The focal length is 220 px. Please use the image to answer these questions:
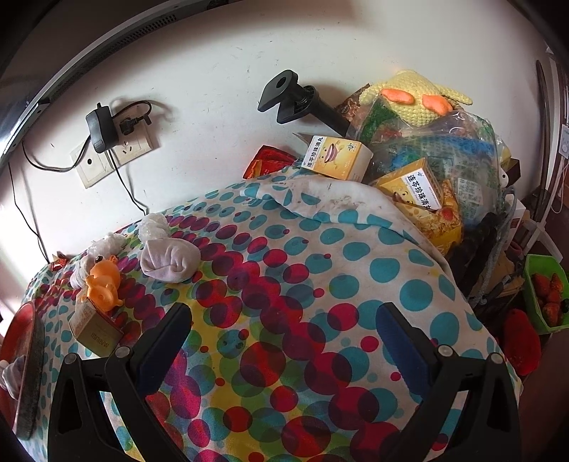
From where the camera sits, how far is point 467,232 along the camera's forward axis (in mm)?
190

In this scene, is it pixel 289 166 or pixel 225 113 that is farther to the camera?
pixel 289 166

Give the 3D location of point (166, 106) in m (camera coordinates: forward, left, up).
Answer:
(0.267, 0.189, 0.218)

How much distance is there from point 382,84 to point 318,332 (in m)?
0.366

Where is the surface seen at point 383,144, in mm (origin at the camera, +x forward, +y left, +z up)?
(273, -146, 140)

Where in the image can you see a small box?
(95, 329)

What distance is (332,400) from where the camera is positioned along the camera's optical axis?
106mm

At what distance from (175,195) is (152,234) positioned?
0.150 metres

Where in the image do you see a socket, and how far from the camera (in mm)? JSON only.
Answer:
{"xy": [118, 150], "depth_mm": 273}

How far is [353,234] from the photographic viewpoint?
20.4 centimetres

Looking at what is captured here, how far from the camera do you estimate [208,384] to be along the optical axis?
123mm

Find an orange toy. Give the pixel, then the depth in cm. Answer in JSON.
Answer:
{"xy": [104, 281], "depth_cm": 18.6}

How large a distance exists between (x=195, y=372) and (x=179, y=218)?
26.0 centimetres

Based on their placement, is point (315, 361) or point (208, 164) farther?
point (208, 164)

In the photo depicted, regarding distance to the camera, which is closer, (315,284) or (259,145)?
(315,284)

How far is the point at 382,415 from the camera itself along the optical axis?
0.294 ft

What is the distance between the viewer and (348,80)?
0.307 meters

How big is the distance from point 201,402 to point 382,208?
0.732 feet

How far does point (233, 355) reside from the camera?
0.471 ft

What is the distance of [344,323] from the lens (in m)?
0.146
